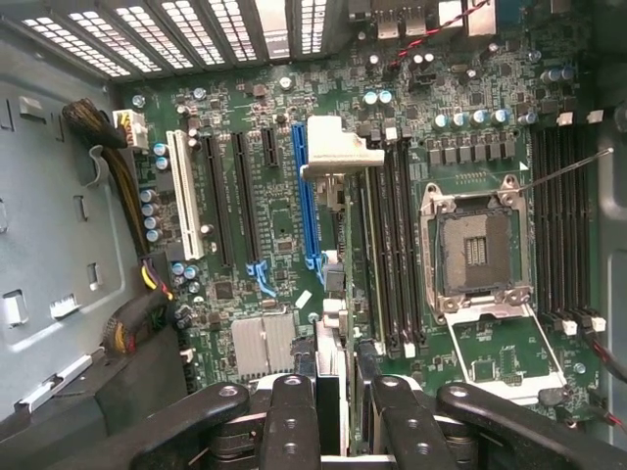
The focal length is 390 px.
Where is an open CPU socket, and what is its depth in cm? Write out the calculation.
Location: (475, 250)
Edge pixels: (429, 304), (530, 282)
Size in pixels = sqrt((530 - 429)^2 + (304 - 282)^2) = 103 px
Physical size: about 7.5 cm
Distance = focal length * physical size / size in pixels = 390 * 7.5 / 103 = 28.4 cm
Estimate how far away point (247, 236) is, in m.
0.268
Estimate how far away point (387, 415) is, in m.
0.089
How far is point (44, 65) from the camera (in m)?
0.192
